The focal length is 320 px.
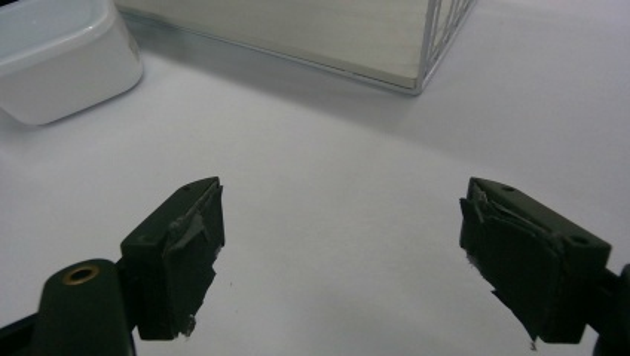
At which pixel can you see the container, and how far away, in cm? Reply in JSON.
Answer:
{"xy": [64, 64], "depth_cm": 25.4}

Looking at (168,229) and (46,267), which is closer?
(168,229)

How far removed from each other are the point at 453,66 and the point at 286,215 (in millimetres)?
183

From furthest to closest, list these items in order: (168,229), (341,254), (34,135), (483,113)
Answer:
(34,135), (483,113), (341,254), (168,229)

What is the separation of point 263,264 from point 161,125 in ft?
0.516

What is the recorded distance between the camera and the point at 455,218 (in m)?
0.189

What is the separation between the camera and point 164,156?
0.812 ft

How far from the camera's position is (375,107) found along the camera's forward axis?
0.247 metres

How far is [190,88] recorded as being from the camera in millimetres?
291

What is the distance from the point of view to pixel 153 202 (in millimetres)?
224

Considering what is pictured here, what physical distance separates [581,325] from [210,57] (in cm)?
32.8

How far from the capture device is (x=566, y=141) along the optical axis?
209 mm

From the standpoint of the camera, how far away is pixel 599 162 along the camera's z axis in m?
0.197

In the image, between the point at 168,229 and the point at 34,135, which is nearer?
the point at 168,229

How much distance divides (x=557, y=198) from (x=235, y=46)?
29.2 centimetres

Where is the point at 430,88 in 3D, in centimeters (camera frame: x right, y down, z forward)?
(9.0, -7.0, 25.1)

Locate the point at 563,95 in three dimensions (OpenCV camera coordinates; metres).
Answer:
(0.179, -0.059, 0.230)

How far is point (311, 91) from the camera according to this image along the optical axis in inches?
10.49
